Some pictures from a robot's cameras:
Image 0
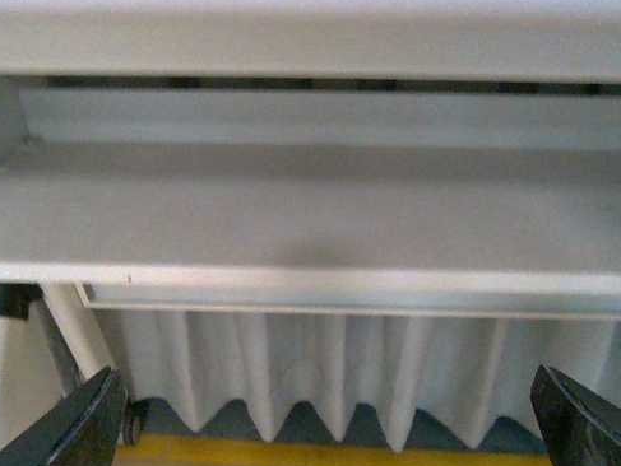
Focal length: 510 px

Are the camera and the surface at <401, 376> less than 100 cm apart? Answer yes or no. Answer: Yes.
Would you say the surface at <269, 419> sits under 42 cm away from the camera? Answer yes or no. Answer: No.
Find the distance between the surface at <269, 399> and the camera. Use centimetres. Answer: Roughly 80.7 cm.
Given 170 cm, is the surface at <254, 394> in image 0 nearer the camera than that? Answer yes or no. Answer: Yes.
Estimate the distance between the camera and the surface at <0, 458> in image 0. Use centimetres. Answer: Roughly 6.8 cm.
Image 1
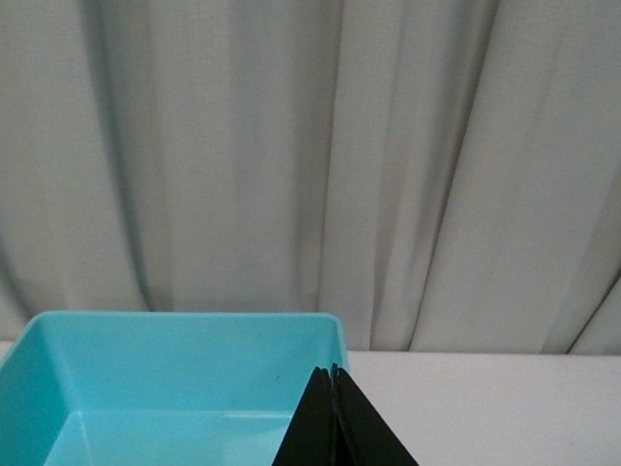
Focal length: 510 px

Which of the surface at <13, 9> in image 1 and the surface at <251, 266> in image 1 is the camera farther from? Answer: The surface at <251, 266> in image 1.
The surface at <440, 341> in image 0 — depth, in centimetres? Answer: Roughly 84.3 cm.
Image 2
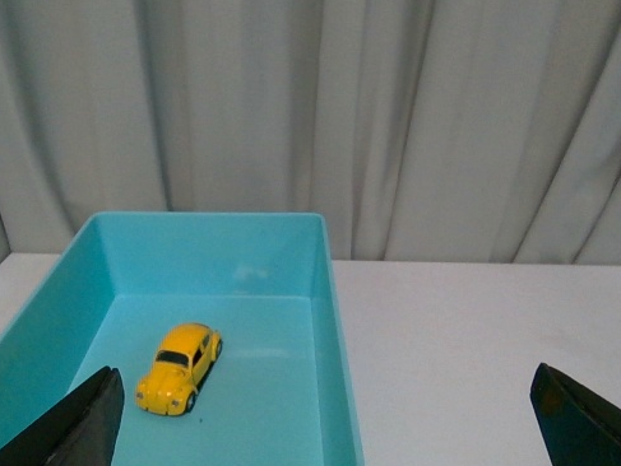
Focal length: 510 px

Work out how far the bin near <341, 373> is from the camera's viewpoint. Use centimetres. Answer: Roughly 31.7 cm.
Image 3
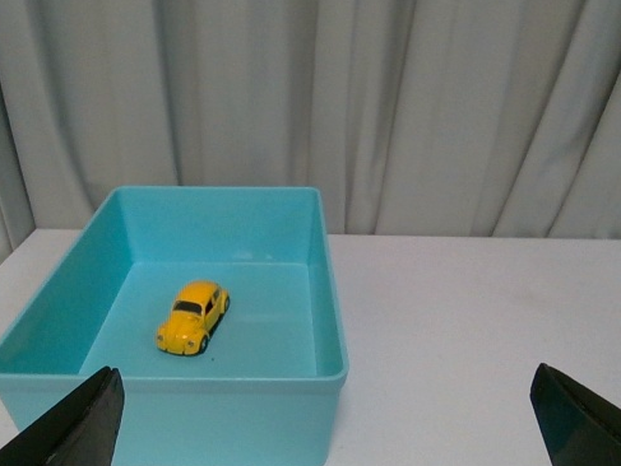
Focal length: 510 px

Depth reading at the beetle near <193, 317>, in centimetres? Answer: Roughly 45.7 cm.
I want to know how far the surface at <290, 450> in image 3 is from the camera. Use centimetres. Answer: Roughly 35.6 cm.
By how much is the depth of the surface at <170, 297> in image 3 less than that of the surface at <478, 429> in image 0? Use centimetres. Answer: 24.0 cm.
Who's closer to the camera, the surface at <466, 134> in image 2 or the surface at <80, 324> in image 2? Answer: The surface at <80, 324> in image 2.
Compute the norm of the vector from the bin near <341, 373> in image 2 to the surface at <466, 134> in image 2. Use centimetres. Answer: Roughly 34.2 cm.
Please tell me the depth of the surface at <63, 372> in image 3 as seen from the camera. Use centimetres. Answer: Roughly 41.5 cm.
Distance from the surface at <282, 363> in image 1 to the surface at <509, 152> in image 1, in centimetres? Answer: Roughly 24.3 cm.
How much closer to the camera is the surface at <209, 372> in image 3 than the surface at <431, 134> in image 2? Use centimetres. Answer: 10.8 cm.
